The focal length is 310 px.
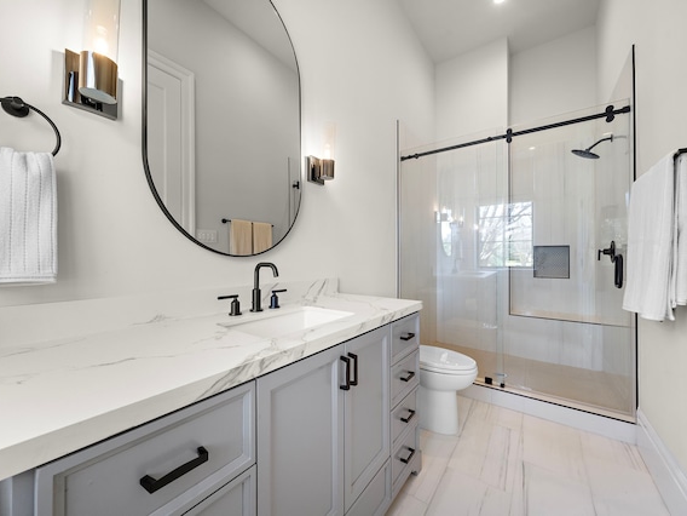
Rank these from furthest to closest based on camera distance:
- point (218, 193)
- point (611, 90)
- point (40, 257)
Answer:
point (611, 90), point (218, 193), point (40, 257)

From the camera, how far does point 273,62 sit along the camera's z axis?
154 cm

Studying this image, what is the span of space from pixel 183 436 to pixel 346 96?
82.3 inches

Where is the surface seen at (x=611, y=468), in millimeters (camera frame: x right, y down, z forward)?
(1418, 1114, 1735)

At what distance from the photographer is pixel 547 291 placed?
8.62 ft

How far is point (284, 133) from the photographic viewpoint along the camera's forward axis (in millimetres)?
1600

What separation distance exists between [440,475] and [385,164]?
2109mm

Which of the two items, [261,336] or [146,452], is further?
[261,336]

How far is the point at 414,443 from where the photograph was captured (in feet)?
5.18

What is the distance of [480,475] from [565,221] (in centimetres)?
194

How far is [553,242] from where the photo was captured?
8.36ft

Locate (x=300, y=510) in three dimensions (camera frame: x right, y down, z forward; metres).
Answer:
(-0.12, 0.69, 0.85)

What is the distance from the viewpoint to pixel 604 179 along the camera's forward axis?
7.52ft

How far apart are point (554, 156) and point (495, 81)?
4.11 ft

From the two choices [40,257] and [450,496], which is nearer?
[40,257]

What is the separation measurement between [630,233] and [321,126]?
70.1 inches

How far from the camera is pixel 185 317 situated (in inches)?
44.4

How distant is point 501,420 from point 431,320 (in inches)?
35.8

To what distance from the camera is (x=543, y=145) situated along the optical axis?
2565 millimetres

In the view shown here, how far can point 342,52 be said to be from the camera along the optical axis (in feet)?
6.79

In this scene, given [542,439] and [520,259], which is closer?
[542,439]

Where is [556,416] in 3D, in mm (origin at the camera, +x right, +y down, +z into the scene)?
(1452, 1077, 2215)

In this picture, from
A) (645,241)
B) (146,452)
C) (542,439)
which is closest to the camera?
(146,452)
